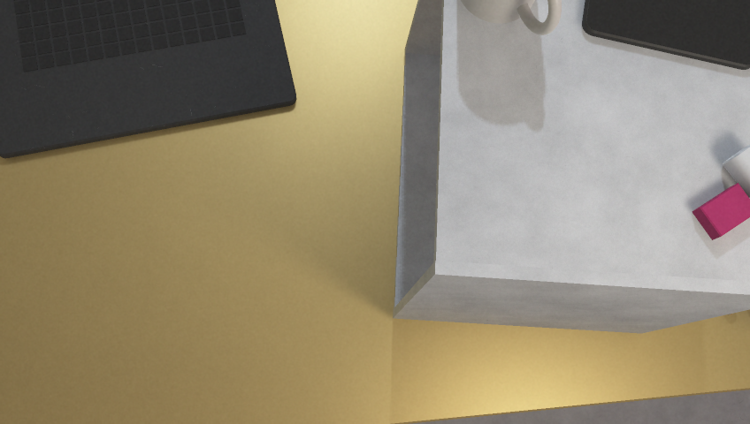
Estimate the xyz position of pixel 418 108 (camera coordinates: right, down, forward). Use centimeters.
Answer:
(5.3, -12.6, 92.9)

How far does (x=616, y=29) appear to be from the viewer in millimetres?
642

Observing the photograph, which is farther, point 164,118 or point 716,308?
point 164,118

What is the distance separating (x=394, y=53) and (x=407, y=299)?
1.154 ft

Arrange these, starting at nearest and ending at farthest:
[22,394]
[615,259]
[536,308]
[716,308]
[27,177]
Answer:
1. [615,259]
2. [716,308]
3. [536,308]
4. [22,394]
5. [27,177]

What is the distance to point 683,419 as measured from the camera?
1796 mm

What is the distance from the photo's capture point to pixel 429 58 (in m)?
0.946

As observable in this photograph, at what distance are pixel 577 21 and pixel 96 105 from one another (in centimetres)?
55.6

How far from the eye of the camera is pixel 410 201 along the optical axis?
89.8cm

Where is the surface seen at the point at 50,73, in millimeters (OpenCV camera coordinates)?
(-382, -163, 898)

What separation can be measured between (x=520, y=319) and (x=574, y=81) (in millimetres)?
292

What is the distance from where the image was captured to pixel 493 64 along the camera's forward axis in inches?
24.91

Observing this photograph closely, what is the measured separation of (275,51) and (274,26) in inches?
1.31

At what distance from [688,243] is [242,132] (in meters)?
0.524

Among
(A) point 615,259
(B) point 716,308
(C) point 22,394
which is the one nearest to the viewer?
(A) point 615,259

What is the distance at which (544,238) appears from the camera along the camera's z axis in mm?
599

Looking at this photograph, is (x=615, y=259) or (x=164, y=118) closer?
(x=615, y=259)

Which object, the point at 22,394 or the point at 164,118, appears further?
the point at 164,118

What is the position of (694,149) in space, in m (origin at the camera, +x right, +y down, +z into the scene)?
(0.264, -0.051, 0.629)

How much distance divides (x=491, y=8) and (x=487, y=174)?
0.449 feet

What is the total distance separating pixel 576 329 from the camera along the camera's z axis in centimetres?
88.3

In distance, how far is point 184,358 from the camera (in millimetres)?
843

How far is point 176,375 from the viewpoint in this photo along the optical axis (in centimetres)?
83.7
